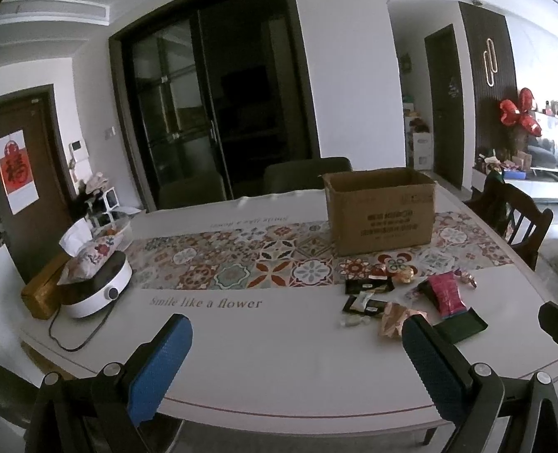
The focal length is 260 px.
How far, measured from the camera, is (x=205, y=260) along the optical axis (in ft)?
2.110

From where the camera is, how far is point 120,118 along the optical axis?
1.696 metres

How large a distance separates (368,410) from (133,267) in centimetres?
72.1

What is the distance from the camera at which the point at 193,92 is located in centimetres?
167.5

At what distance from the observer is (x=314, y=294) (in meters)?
0.454

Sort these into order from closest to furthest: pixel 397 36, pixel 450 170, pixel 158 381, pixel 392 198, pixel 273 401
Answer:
pixel 158 381, pixel 273 401, pixel 392 198, pixel 450 170, pixel 397 36

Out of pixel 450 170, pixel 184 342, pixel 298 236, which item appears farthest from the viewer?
pixel 450 170

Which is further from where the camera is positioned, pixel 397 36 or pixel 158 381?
pixel 397 36

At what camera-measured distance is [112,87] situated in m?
1.575

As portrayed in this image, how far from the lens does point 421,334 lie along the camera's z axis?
0.083 metres

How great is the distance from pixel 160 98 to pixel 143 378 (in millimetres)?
2187

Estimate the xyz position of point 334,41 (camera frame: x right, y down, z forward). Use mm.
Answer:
(325, -1192, 1289)

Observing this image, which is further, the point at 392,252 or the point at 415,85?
the point at 415,85

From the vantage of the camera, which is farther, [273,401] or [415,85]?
[415,85]

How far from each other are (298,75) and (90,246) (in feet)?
4.998

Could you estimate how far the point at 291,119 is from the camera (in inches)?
66.40

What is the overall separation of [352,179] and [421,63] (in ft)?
12.340

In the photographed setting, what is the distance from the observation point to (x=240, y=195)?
6.617 feet

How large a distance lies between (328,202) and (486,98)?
264.9 cm

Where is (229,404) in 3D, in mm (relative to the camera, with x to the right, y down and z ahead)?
(-72, 236, 276)

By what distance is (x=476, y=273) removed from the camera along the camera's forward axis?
1.289 ft

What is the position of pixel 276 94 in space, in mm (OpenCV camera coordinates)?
(-34, -950, 1659)

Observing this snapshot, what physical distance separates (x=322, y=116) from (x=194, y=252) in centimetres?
125.9
